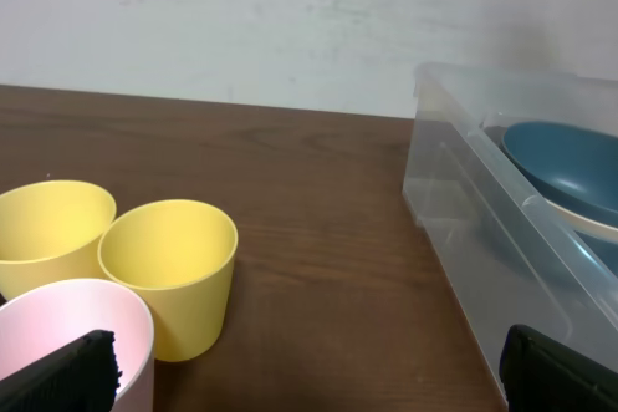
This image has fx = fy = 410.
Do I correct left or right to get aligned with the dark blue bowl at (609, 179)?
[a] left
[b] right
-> b
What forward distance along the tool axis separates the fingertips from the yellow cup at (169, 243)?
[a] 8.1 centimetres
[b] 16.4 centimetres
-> b
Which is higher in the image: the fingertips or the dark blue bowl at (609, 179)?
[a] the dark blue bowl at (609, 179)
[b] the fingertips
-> a
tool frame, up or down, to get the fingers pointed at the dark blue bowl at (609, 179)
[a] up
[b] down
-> b
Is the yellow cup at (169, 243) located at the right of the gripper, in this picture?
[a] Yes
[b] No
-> b
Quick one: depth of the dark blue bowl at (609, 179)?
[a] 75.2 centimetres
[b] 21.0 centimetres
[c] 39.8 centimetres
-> c
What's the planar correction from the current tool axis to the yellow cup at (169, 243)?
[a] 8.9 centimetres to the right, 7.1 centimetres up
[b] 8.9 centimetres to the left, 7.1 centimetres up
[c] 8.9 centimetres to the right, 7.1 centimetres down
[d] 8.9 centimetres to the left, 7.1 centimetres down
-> d
